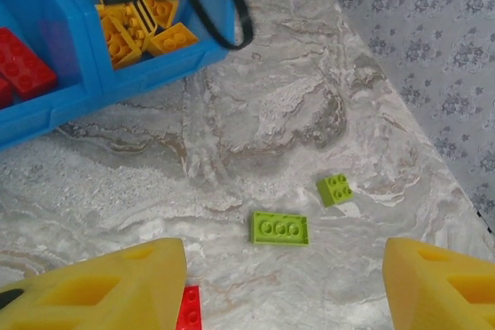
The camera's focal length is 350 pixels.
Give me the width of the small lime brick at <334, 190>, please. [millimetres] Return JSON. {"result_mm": 36}
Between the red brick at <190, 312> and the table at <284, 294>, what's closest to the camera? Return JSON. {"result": "red brick"}
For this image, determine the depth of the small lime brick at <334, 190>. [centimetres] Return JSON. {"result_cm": 40.9}
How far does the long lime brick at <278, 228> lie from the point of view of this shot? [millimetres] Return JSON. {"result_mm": 366}
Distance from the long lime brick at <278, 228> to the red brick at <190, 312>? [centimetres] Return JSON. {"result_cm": 12.0}
